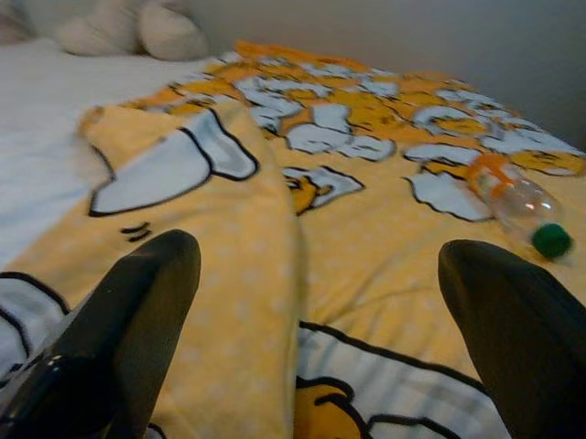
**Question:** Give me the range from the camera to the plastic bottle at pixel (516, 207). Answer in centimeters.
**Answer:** roughly 38.9 centimeters

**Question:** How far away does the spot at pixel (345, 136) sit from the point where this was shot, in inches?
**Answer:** roughly 24.2 inches

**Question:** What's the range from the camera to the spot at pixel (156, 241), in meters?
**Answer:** roughly 0.091 meters

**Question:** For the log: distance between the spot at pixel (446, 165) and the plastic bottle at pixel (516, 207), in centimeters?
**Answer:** roughly 15.2 centimeters

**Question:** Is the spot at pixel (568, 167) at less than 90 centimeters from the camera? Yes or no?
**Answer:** yes

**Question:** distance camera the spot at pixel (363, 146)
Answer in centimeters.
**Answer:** roughly 56.7 centimeters

